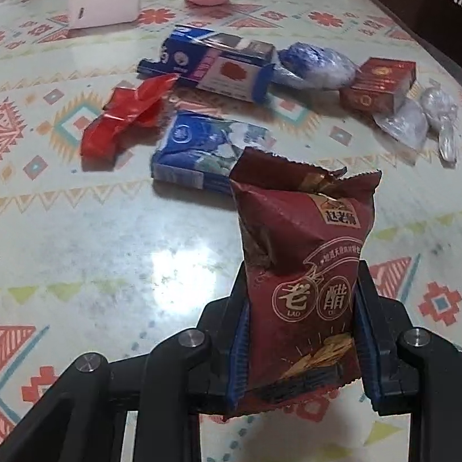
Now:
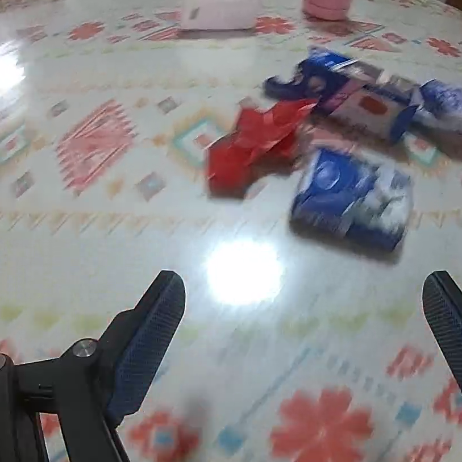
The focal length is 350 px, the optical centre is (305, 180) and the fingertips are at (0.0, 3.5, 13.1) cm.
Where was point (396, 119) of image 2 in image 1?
[256, 80]
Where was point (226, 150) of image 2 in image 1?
[95, 127]
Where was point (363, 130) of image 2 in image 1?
[228, 97]
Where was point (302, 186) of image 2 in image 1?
[159, 147]
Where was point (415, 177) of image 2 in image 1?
[276, 132]
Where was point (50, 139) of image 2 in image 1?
out of view
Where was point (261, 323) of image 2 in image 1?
[126, 277]
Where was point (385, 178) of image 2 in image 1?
[237, 132]
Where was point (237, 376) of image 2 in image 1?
[107, 328]
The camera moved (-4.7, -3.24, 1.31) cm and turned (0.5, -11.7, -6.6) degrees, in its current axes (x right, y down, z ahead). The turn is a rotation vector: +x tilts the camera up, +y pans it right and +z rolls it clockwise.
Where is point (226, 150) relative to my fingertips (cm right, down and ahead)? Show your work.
In image 1: (95, 127)
Lens distortion: too large to triangulate
Estimated depth ≈ 23.8 cm
Right of the camera = (x − centre x) × depth ÷ focal length = (226 − 305) × 23.8 ÷ 350 = -5.4 cm
Down from the camera = (y − centre y) × depth ÷ focal length = (150 − 180) × 23.8 ÷ 350 = -2.0 cm
From the fingertips = (right, down, depth) − fingertips = (-5.4, -2.0, 23.8) − (0.0, 3.5, 13.1) = (-5.4, -5.5, 10.7) cm
Between the fingers? no
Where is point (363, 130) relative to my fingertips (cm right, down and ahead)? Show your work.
In image 1: (228, 97)
Lens distortion: small
Corrected for the turn = (228, 97) rotated by (-0.5, 11.7, 6.6) degrees = (310, 98)
Disparity in x = 310 − 363 = -53 px
Pixels from centre = 310 − 305 = 5 px
Depth = (focal length × move right − pixels from centre × move ahead) ÷ disparity = (350 × (-4.7) − 5 × 1.31) ÷ (-53) = (-1645 − 6.55) ÷ (-53) = -1651.55 ÷ (-53) = 31.2 cm
Right of the camera ≈ 5.3 cm
Down from the camera ≈ -4.5 cm
From the fingertips = (right, down, depth) − fingertips = (5.3, -4.5, 31.2) − (0.0, 3.5, 13.1) = (5.3, -8.0, 18.1) cm
Between the fingers? no
